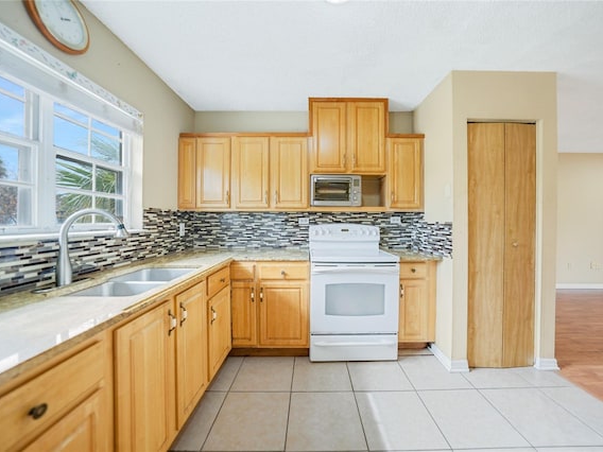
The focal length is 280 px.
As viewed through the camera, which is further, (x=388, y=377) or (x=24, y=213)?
(x=388, y=377)

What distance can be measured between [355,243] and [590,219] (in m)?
4.70

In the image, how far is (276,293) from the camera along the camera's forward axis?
2464mm

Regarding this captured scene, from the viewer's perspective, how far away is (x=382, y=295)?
7.80ft

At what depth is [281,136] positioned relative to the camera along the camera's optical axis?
2805mm

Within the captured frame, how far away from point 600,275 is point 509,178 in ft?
14.2

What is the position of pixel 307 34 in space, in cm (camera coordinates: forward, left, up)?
(178, -4, 122)

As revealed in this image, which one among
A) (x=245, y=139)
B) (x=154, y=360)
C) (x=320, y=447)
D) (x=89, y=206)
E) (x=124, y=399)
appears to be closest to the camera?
(x=124, y=399)

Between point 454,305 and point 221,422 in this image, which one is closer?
point 221,422

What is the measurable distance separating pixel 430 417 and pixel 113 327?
1.79m

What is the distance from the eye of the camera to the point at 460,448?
144cm

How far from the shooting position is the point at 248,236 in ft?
10.2

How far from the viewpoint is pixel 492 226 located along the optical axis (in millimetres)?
2182

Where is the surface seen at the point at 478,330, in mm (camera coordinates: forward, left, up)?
(2199, -1441, -849)

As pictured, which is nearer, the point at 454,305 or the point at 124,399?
the point at 124,399

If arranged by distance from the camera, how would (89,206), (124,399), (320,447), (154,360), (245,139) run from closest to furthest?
(124,399)
(154,360)
(320,447)
(89,206)
(245,139)

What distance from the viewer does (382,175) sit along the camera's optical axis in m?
2.81

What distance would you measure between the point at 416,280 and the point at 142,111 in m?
2.65

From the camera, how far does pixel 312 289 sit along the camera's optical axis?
7.83 ft

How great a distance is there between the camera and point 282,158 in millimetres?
2808

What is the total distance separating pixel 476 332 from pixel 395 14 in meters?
2.35

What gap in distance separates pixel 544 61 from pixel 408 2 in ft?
4.30

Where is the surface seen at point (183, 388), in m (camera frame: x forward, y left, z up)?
(1.54, 0.63, -0.88)
